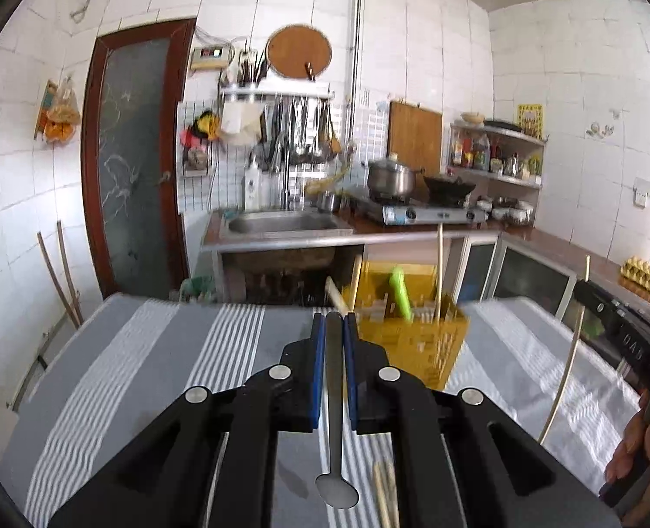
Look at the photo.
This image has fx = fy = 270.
### How far back is pixel (311, 220) relative to pixel (178, 364), as seen by the camera?
About 0.88 meters further away.

### From where the camera stands, is pixel (262, 321) or pixel (553, 241) closer?
Pixel (262, 321) sits closer.

### What's the range from the camera to pixel (420, 32)?
Roughly 1.24 meters from the viewpoint.

### How much distance separates the camera from pixel (464, 248)?
Roughly 1.24 meters from the viewpoint.

### Based on this photo, what's the distance between pixel (553, 241) and pixel (307, 74)?
Roughly 1.75 meters.

### how far is it pixel (464, 248) to pixel (262, 321)
Around 1.15 meters, point to point.

### How far into the scene is pixel (307, 74), counting from the camera?
Roughly 1.18 meters from the viewpoint.

